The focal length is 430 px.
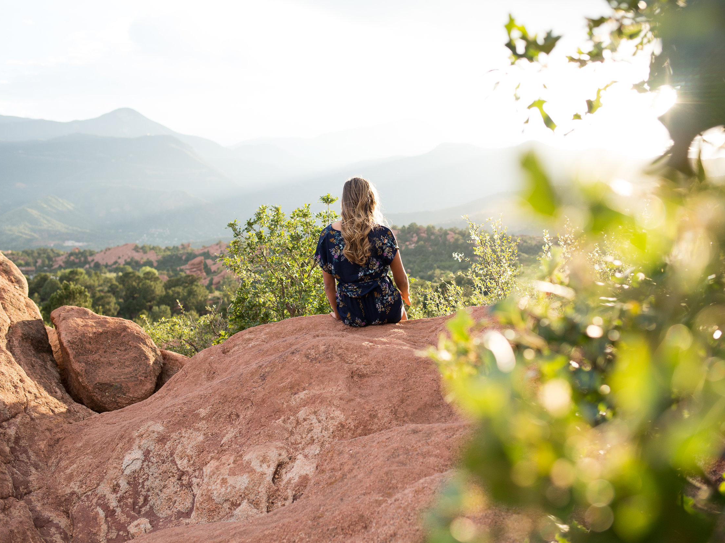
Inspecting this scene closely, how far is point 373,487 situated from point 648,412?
1.96m

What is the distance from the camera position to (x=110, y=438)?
3.93 meters

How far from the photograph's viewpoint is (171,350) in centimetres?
1220

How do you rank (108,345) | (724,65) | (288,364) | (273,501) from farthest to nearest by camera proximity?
(108,345)
(288,364)
(273,501)
(724,65)

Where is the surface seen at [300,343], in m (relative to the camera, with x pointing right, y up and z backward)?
(-0.65, -0.76, -4.50)

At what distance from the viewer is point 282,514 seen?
2454 mm

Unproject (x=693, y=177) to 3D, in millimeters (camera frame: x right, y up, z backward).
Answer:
(699, 200, -911)

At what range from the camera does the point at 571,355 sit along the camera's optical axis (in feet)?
3.52

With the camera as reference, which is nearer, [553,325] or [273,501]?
[553,325]

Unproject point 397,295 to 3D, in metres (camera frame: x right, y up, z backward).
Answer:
(0.43, -0.30, -5.40)

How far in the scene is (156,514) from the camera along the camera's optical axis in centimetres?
317

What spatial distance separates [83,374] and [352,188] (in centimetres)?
416

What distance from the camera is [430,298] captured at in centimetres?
1190

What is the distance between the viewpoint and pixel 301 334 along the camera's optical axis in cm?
521

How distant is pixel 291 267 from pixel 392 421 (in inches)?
210

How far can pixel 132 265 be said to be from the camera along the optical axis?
61987mm

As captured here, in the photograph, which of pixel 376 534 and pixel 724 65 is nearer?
pixel 724 65

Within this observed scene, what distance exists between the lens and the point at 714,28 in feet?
3.22

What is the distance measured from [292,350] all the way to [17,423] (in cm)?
273

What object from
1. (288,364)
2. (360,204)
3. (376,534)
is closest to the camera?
(376,534)

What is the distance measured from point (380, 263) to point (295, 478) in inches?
112

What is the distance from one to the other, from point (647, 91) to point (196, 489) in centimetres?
355
